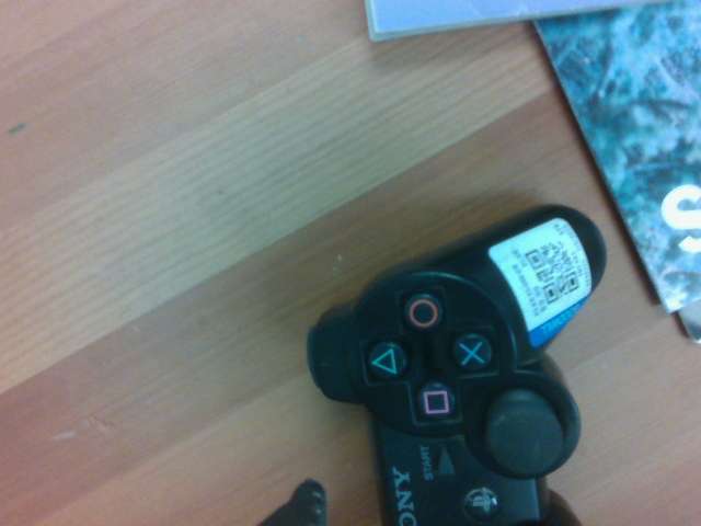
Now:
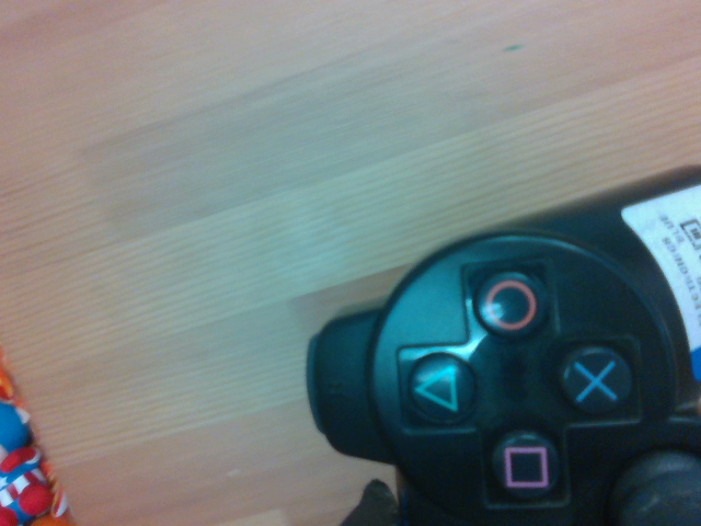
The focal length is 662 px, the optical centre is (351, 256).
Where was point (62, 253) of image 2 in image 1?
out of view
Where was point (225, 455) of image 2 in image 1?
out of view
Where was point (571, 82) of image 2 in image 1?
[68, 165]
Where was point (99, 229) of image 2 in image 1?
out of view
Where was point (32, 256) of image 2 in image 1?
out of view
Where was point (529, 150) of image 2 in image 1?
[42, 257]
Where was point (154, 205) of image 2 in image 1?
out of view
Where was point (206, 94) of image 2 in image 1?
out of view
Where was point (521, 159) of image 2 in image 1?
[35, 270]
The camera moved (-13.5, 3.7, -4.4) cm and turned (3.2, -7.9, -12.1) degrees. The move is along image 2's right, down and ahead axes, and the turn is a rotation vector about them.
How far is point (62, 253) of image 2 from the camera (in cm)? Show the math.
Match in image 1: out of view, so can't triangulate
Depth by eye ≈ 28.0 cm
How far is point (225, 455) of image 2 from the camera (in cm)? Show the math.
Match in image 1: out of view, so can't triangulate
Depth by eye ≈ 28.2 cm
